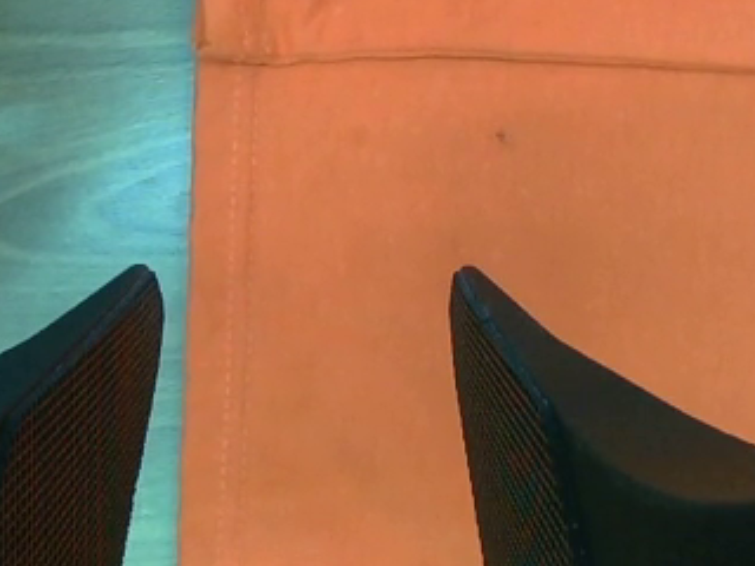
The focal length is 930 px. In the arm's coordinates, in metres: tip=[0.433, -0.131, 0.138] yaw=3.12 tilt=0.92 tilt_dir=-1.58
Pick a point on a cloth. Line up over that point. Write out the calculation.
Cloth: at (680, 24)
Spot straight below the gripper: (329, 254)
Offset right in the picture ~ 0.101 m
Offset up in the picture ~ 0.064 m
Picture right, in the arm's axes = (cos(yaw), sin(yaw)) = (cos(3.12), sin(3.12)) = (-1.000, 0.022)
Picture up, in the arm's axes = (-sin(yaw), cos(yaw)) = (-0.022, -1.000)
Move = offset right * picture right + offset up * picture up = 0.101 * (-1.000, 0.022) + 0.064 * (-0.022, -1.000) = (-0.102, -0.062) m
Target = tip + move = (0.433, -0.131) + (-0.102, -0.062) = (0.331, -0.193) m
Distance to move = sqrt((-0.102)**2 + (-0.062)**2) = 0.119 m
Lined up before moving (within 0.02 m)? 0.119 >= 0.02, so no
